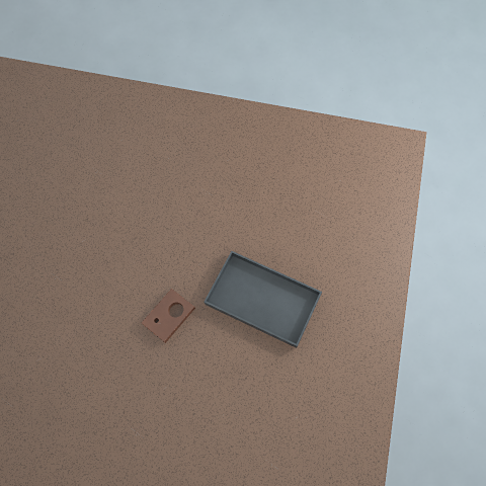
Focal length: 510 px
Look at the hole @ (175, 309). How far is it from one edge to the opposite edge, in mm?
21 mm.
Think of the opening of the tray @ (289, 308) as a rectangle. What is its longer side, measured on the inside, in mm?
134 mm.
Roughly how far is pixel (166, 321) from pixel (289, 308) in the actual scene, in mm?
166 mm.
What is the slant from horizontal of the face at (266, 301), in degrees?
0°.
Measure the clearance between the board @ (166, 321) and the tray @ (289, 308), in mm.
14 mm.
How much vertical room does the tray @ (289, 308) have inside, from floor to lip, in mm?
13 mm.
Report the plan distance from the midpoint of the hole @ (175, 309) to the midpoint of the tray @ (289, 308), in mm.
119 mm.
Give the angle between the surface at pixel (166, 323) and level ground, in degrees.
0°.
